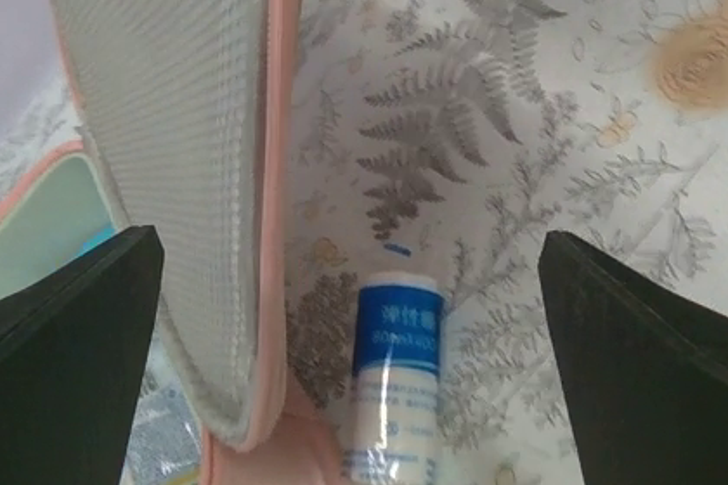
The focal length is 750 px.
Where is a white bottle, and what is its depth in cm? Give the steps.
Pixel: (399, 314)
Endpoints: (353, 378), (438, 382)
Size in the image = √((438 − 353)² + (382 − 378)²) = 85 px
Actual size ≈ 3.3 cm
Distance = focal length × actual size ÷ size in the image = 750 × 3.3 ÷ 85 = 29.1 cm
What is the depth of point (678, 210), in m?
0.278
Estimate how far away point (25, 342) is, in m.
0.091
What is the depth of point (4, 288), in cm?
43.5
